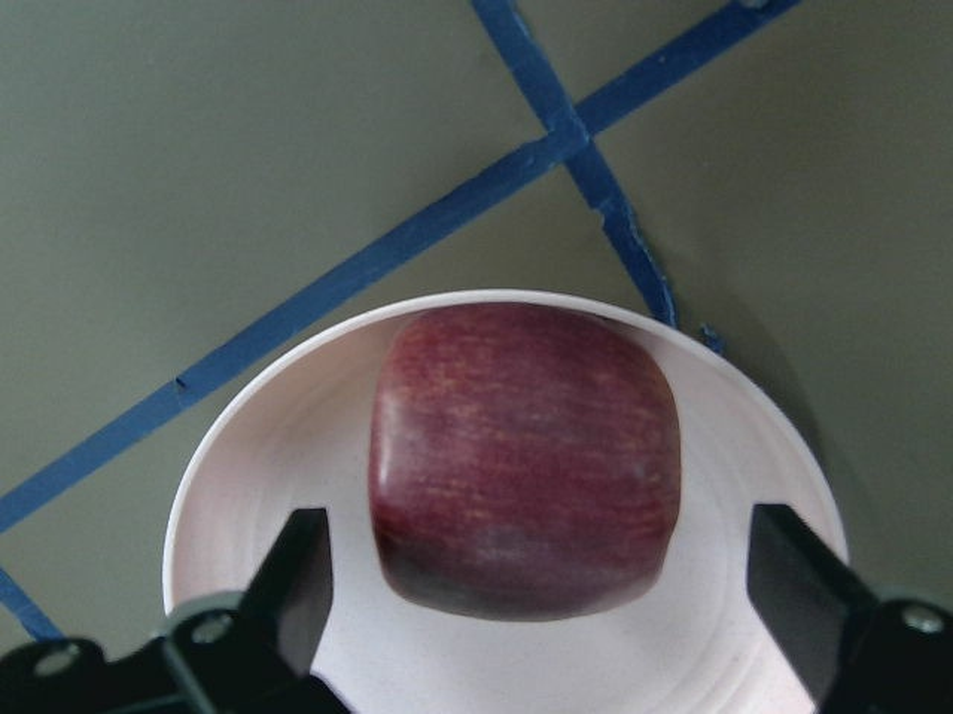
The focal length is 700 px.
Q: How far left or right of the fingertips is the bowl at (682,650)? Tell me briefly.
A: 51 millimetres to the right, more or less.
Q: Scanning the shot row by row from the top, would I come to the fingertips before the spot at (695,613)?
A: Yes.
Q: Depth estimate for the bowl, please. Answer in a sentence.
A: The depth is 227 millimetres.
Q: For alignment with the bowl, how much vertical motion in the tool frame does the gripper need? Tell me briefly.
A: Should be 71 millimetres down.
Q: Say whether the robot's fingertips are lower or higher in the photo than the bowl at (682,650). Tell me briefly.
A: In the photo, the robot's fingertips appear higher than the bowl at (682,650).
